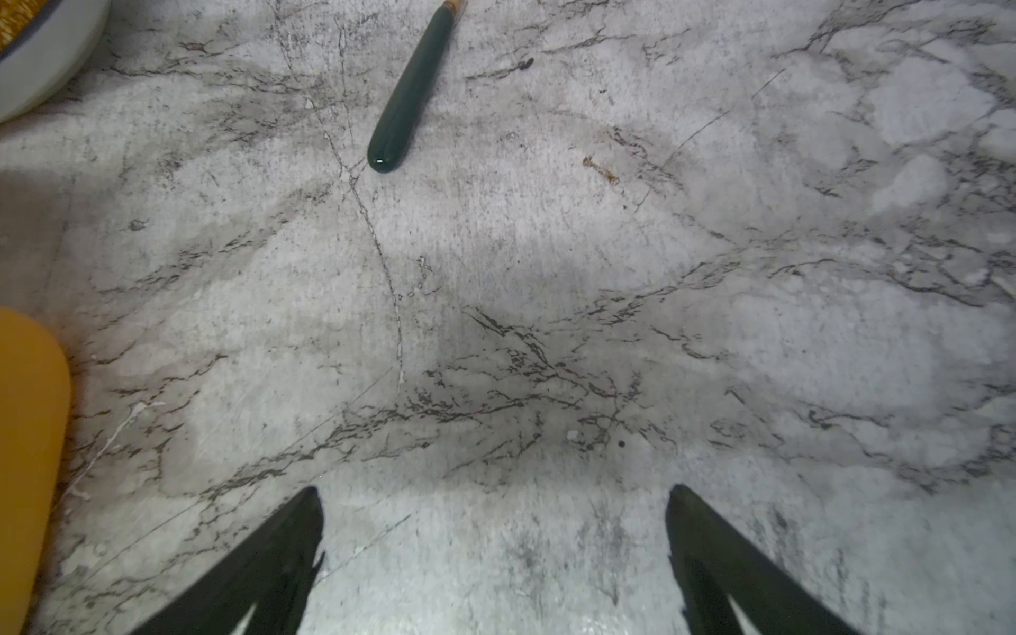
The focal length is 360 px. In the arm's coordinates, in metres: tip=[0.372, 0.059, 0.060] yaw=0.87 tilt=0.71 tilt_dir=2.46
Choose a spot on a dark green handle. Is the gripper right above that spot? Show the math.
Dark green handle: pixel (389, 142)
Where the gripper would land: (499, 476)
Gap right in the image ≈ -0.051 m
Gap up in the image ≈ 0.133 m
Image right, in the arm's axes = (cos(yaw), sin(yaw)) = (cos(0.87), sin(0.87)) = (0.645, 0.764)
Image up, in the arm's axes = (-sin(yaw), cos(yaw)) = (-0.764, 0.645)
Move = gap right * image right + gap up * image up = -0.051 * (0.645, 0.764) + 0.133 * (-0.764, 0.645) = (-0.135, 0.047) m
Target = tip + move = (0.372, 0.059) + (-0.135, 0.047) = (0.237, 0.106) m
Length of the move = sqrt((-0.135)^2 + 0.047^2) = 0.143 m
Lined up (within 0.02 m)? 0.143 >= 0.02, so no
